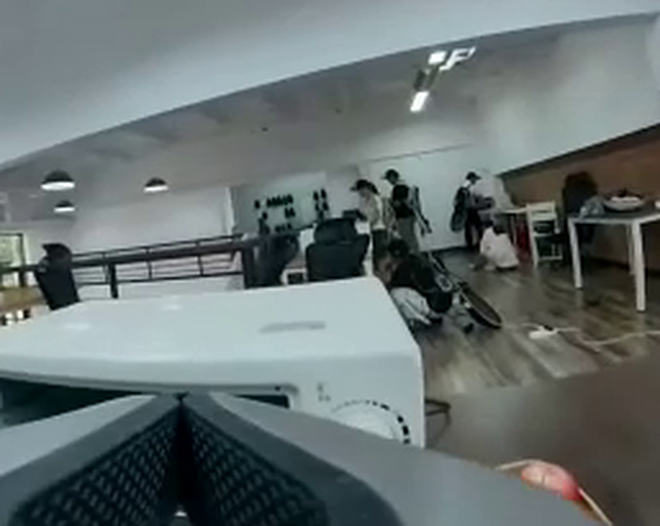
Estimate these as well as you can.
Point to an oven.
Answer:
x=219, y=339
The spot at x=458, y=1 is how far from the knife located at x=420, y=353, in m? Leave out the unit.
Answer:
no knife in view
